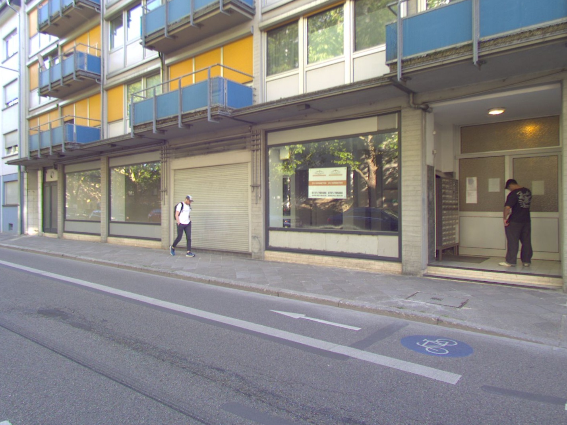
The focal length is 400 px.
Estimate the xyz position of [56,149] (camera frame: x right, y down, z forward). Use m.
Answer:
(-8.93, -2.38, 14.74)

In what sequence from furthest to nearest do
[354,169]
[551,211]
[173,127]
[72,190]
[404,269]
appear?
[72,190] → [354,169] → [173,127] → [551,211] → [404,269]

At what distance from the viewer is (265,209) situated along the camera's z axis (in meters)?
10.4

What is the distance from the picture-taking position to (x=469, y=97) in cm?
777

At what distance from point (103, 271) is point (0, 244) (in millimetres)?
10533

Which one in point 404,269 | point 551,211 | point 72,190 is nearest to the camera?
point 404,269

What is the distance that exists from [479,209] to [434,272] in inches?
100

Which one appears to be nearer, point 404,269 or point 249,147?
point 404,269

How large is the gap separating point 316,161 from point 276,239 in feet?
24.8

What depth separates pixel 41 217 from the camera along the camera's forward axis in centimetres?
1865

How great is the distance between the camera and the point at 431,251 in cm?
825

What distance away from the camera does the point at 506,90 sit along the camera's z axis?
292 inches

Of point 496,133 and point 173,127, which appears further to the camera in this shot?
point 173,127

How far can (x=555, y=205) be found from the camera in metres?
8.96

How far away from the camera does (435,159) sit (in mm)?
8577

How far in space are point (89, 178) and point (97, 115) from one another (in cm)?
416

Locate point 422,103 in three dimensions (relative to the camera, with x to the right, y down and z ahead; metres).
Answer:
(2.67, -2.05, 7.93)

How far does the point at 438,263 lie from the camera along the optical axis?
27.6 ft

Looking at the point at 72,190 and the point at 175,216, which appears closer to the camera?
the point at 175,216

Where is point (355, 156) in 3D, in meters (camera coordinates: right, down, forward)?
(2.54, -1.97, 14.59)

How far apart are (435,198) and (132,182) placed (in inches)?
646

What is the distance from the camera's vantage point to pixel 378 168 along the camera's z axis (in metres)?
16.2

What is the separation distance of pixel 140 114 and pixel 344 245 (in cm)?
691
